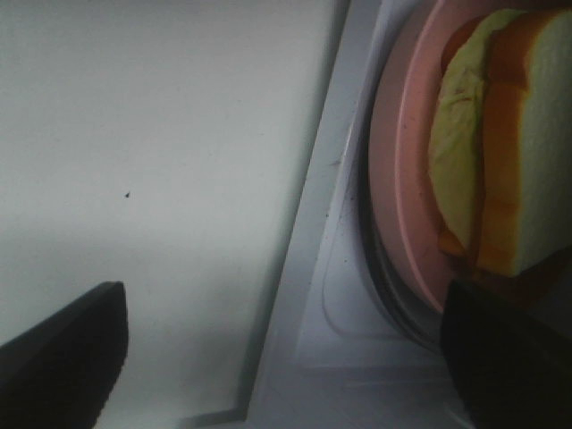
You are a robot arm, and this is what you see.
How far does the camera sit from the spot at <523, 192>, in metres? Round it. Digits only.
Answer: 0.22
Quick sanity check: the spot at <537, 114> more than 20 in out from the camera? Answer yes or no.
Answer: No.
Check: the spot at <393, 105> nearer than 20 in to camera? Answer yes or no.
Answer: Yes.
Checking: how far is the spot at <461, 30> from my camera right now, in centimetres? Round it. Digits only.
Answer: 24
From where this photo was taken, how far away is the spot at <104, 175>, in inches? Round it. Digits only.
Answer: 8
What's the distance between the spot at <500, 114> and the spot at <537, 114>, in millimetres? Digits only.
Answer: 17
